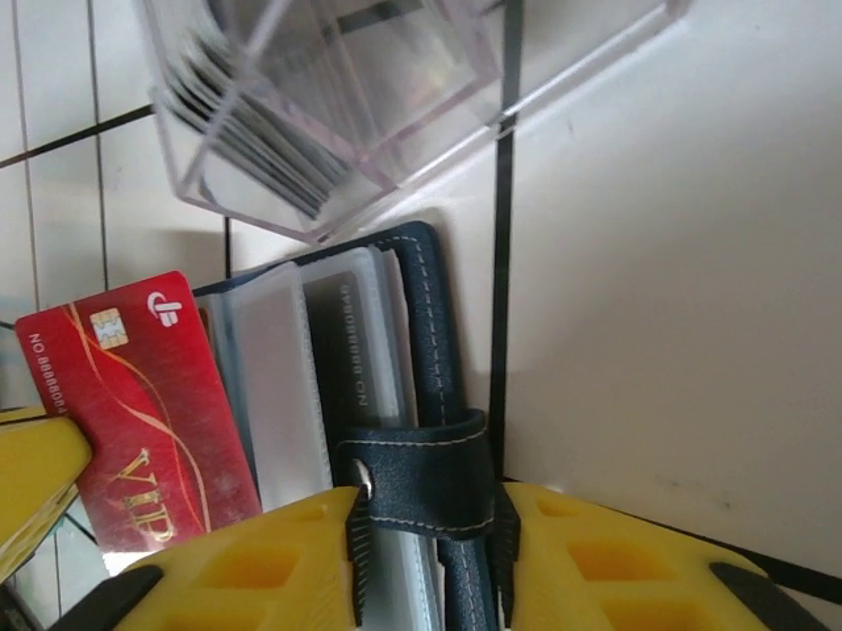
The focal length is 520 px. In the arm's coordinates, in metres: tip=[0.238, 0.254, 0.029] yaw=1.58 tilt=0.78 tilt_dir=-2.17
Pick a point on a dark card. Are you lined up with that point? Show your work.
Dark card: pixel (350, 356)
Where the gripper would land if lowered vertically: (457, 499)
Offset right in the picture ≈ -0.028 m
Offset up in the picture ≈ 0.026 m
Picture right, in the arm's axes = (cos(yaw), sin(yaw)) = (cos(1.58), sin(1.58)) = (-0.009, 1.000)
Picture up, in the arm's axes = (-sin(yaw), cos(yaw)) = (-1.000, -0.009)
Move = offset right × picture right + offset up × picture up = -0.028 × (-0.009, 1.000) + 0.026 × (-1.000, -0.009) = (-0.026, -0.028) m
Goal = tip + move = (0.238, 0.254) + (-0.026, -0.028) = (0.212, 0.226) m
Distance to move = √((-0.026)² + (-0.028)²) = 0.038 m
Lined up (within 0.02 m)? 0.038 ≥ 0.02, so no
